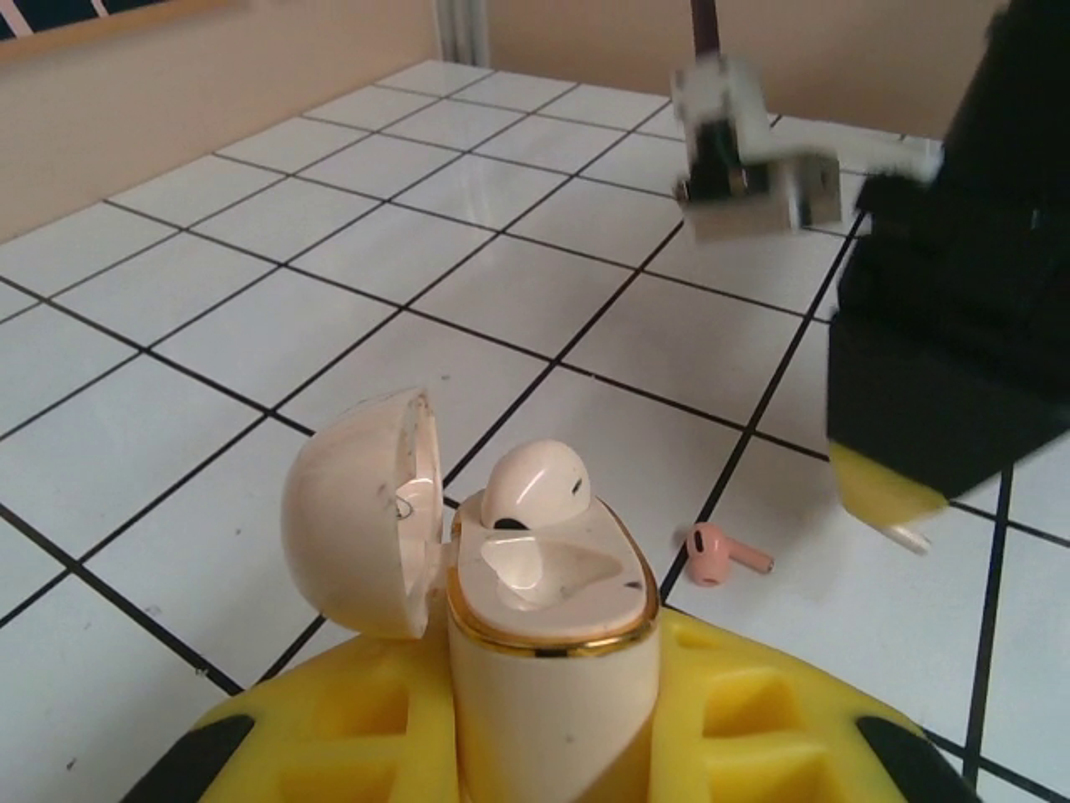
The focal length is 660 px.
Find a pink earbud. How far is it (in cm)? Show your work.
Pixel: (711, 551)
Opposite edges: (689, 554), (766, 554)
Size in pixels = 766 - 689 = 77 px
True size ≈ 2.9 cm
Depth = focal length * true size / size in pixels = 660 * 2.9 / 77 = 24.9 cm
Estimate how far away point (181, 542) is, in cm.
26.1
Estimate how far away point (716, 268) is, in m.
0.396
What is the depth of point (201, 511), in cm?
27.3
